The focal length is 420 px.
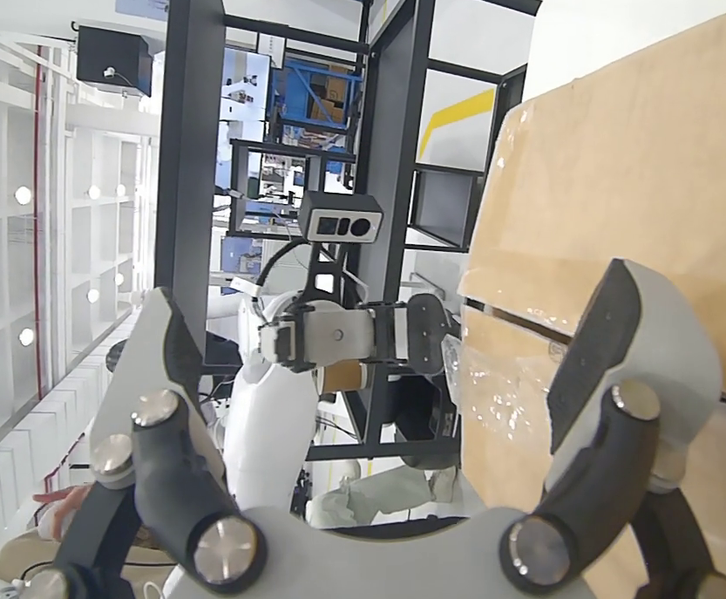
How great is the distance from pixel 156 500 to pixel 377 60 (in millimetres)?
925

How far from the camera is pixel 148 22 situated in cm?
273.2

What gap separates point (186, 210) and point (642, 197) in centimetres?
60.2

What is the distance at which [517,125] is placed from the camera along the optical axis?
22.9 cm

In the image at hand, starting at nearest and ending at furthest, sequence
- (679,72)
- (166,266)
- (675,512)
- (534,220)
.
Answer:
(675,512) < (679,72) < (534,220) < (166,266)

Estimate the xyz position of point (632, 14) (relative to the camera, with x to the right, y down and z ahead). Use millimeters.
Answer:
(244, -256, 324)

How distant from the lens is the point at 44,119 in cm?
412.5

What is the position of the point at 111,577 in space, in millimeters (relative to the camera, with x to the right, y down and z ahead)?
(-40, 44, 76)

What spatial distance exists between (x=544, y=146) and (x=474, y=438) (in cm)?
17.2

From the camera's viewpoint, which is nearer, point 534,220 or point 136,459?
point 136,459

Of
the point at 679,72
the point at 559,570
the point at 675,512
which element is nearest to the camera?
the point at 559,570

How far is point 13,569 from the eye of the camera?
0.835 m

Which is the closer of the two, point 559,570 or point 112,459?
point 559,570

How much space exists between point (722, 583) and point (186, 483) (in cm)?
8.6

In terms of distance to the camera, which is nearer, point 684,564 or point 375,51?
point 684,564

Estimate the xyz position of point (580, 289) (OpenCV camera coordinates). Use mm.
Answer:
(87, -2, 163)

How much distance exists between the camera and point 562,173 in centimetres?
18.2

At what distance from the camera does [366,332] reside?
33.4 cm

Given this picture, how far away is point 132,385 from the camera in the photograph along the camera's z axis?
0.094 meters

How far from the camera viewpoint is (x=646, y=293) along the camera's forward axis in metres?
0.079

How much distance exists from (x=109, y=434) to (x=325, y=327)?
0.767 feet

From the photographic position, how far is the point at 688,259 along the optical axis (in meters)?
0.117

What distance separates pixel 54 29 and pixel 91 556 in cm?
375.9
